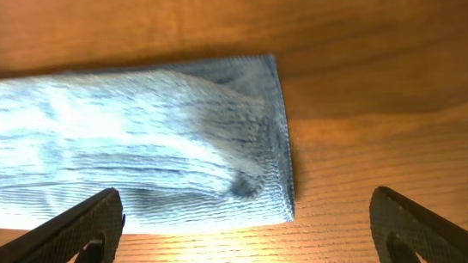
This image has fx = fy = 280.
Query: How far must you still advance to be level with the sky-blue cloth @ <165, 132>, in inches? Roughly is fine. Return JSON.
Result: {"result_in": 3}
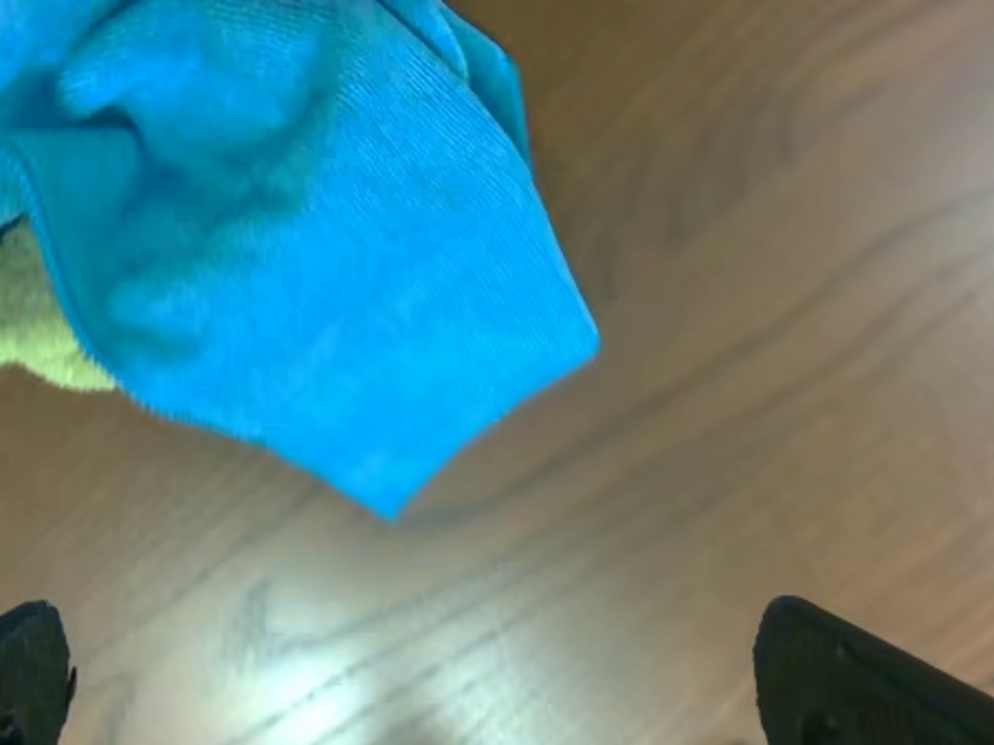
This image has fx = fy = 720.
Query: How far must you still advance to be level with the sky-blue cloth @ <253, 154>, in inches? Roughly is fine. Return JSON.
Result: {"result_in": 6}
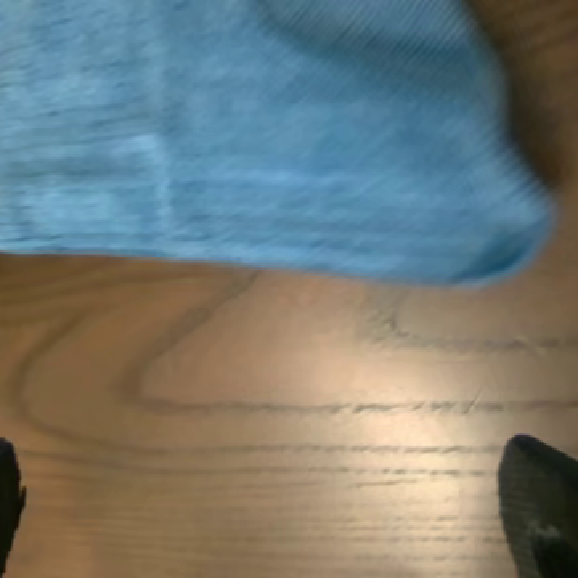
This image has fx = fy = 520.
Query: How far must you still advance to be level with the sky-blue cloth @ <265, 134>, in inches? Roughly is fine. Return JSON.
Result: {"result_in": 5}
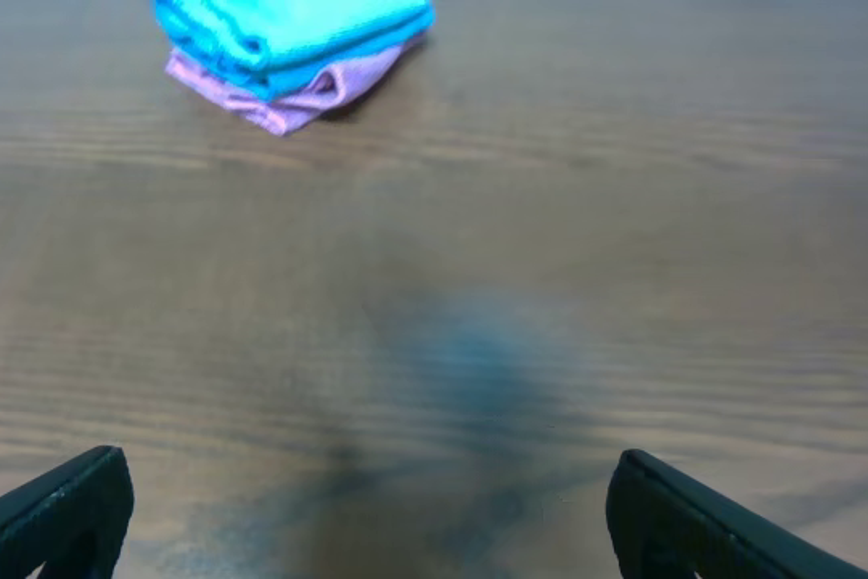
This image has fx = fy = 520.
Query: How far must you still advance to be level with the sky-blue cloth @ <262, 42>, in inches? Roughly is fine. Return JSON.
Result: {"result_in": 10}
